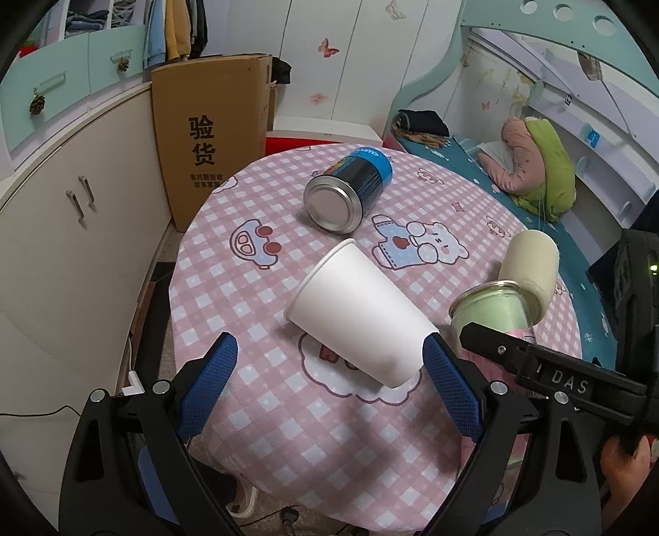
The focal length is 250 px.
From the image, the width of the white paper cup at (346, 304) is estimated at 2.2 inches.
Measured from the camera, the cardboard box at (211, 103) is 27.4 inches away.
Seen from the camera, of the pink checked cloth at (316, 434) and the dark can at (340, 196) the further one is the dark can.
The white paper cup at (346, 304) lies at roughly 5.6 inches from the camera.
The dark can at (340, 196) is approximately 2.3 inches in width.
